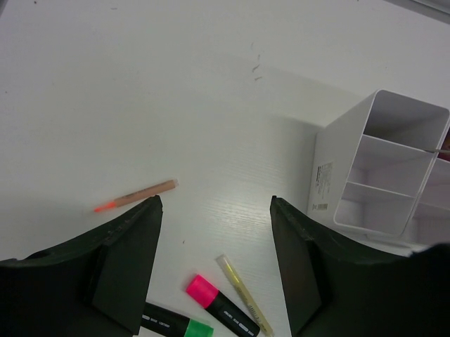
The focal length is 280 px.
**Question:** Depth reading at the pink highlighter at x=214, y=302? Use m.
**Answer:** I'd estimate 0.328 metres.

